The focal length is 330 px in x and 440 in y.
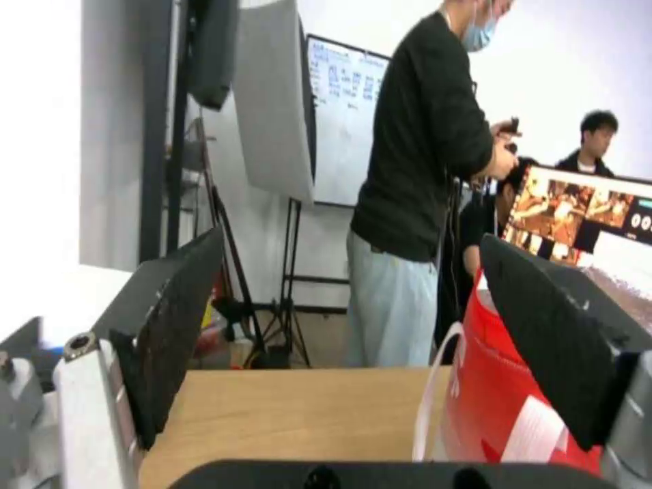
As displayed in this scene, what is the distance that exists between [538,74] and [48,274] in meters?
3.70

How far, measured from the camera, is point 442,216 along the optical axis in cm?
117.6

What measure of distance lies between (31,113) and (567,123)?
12.905 ft

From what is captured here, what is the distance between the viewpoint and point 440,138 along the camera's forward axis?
102.5 centimetres

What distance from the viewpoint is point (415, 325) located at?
1135 mm

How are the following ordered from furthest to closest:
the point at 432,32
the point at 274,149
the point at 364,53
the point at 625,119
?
the point at 625,119, the point at 364,53, the point at 274,149, the point at 432,32

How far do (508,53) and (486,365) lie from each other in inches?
132.55

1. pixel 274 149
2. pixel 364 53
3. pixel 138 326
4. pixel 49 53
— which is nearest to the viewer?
pixel 138 326

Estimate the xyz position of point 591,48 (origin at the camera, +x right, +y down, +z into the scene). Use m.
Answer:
(2.486, -1.378, 3.092)

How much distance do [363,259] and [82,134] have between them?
88.9cm

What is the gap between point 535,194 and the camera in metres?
1.55

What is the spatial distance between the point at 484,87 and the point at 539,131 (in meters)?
0.67

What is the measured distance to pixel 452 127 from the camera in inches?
39.42

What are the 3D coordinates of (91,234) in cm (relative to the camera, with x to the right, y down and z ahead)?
(-44.1, -1.4, 61.8)

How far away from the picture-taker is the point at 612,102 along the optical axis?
3.21 metres

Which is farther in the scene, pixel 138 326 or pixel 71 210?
pixel 71 210

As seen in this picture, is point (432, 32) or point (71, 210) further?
point (432, 32)

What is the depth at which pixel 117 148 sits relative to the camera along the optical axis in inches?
27.57

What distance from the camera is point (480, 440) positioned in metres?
0.29

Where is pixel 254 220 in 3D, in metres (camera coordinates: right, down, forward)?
(-0.628, -0.157, 2.938)

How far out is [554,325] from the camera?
0.301ft

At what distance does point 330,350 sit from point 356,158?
1186 mm
